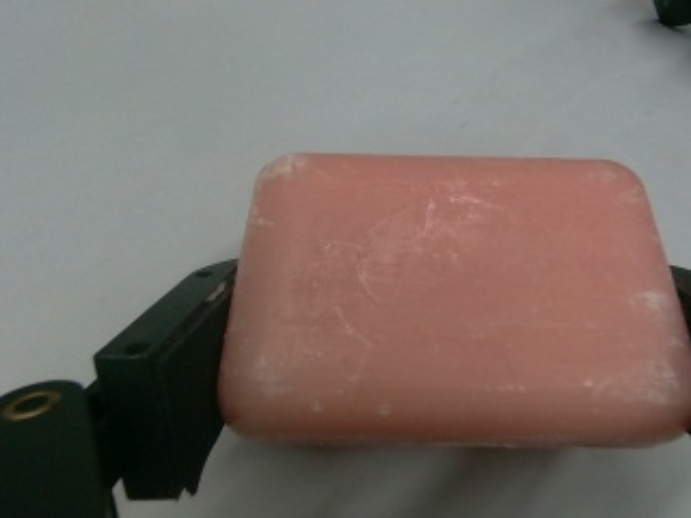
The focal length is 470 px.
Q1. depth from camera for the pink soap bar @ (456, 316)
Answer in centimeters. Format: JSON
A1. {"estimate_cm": 7.4}

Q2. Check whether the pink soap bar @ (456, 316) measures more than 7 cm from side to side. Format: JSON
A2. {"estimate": false}

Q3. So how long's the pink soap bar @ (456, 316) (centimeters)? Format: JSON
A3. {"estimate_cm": 7.3}

